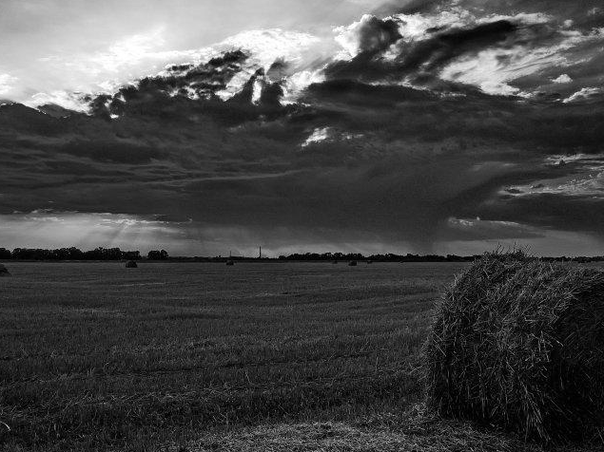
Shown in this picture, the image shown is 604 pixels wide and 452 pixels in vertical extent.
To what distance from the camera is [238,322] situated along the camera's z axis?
18.5 m

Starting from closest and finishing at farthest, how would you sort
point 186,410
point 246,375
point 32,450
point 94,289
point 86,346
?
point 32,450, point 186,410, point 246,375, point 86,346, point 94,289

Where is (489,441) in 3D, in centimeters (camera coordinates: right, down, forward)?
(237, 274, 708)

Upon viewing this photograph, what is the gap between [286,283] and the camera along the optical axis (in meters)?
41.9

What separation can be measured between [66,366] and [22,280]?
120ft

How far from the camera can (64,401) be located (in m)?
8.97

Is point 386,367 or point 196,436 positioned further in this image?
point 386,367

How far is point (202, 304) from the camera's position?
26.1 meters

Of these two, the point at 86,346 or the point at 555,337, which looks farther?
the point at 86,346

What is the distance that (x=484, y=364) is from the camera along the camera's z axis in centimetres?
786

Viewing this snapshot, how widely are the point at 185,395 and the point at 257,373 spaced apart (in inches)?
74.7

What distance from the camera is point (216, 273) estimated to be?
60753 millimetres

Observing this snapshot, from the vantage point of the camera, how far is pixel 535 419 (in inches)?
281

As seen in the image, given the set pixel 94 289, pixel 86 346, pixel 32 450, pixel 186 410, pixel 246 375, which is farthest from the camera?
pixel 94 289

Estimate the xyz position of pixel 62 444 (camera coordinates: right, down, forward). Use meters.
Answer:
(-3.11, 2.85, 7.22)

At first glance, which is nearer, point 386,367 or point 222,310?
point 386,367

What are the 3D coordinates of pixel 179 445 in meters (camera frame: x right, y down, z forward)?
(-1.46, 2.63, 6.64)

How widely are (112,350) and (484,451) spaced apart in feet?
30.9

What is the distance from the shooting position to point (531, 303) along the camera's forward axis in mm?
7700

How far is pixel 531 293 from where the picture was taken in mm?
7829

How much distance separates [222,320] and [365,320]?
4.92m

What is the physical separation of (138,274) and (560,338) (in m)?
52.3

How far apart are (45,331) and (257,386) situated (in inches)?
360
